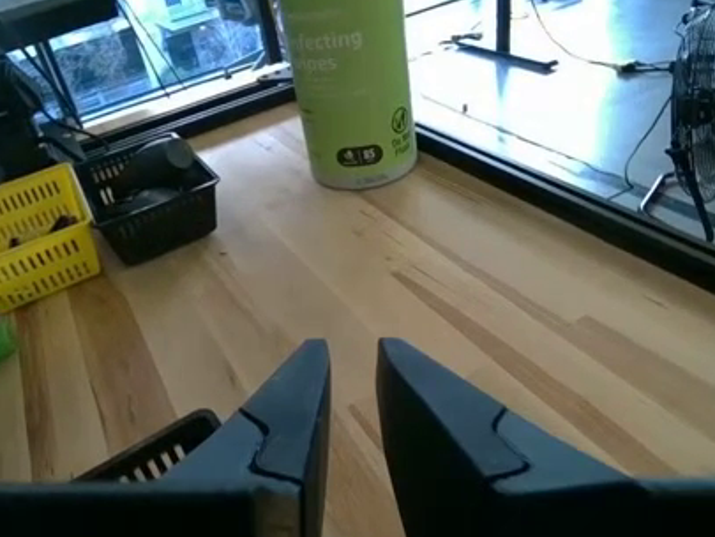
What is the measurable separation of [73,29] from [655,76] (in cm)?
263.2

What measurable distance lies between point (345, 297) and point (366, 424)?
11.6 cm

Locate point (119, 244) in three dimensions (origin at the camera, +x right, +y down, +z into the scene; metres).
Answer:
(-0.199, -0.020, 0.460)

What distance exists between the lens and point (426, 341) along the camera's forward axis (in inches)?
14.50

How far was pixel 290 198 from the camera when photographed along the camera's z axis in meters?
0.545

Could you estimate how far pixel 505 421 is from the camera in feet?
0.239

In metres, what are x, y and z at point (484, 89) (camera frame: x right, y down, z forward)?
(0.639, -0.915, 2.959)

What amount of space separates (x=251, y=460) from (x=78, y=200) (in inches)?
20.20

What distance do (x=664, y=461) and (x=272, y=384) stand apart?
0.875ft

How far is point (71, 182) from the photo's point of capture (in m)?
0.534

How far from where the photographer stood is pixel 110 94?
3.237 metres

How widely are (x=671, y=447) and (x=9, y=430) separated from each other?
377mm

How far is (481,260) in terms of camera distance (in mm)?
430

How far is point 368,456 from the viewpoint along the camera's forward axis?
0.304m

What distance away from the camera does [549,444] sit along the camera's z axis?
2.68 inches

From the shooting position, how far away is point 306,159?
0.611 m

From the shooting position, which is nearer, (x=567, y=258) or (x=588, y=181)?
(x=567, y=258)

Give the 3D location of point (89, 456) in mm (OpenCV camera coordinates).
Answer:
(-158, 110, 323)

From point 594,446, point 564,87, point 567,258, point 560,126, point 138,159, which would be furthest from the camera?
point 564,87

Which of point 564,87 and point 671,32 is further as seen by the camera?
point 671,32

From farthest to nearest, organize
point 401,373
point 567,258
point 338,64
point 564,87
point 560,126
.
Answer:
1. point 564,87
2. point 560,126
3. point 338,64
4. point 567,258
5. point 401,373

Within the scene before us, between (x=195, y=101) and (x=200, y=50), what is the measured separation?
2897 millimetres

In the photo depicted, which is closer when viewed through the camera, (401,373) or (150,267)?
(401,373)
